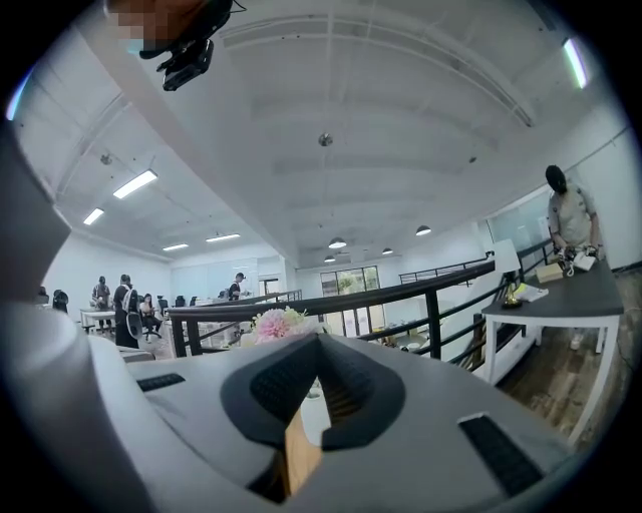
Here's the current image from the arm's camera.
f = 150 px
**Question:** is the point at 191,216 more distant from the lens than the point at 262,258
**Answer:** No.

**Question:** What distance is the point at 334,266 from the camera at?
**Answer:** 6.27 m.

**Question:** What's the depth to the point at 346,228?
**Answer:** 6.21 m.

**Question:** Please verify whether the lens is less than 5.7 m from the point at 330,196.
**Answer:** Yes.

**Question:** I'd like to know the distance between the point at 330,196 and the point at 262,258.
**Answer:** 3.19 m.

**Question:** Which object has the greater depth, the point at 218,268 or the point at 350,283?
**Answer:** The point at 350,283.

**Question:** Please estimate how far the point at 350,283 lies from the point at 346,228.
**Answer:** 2.25 m.

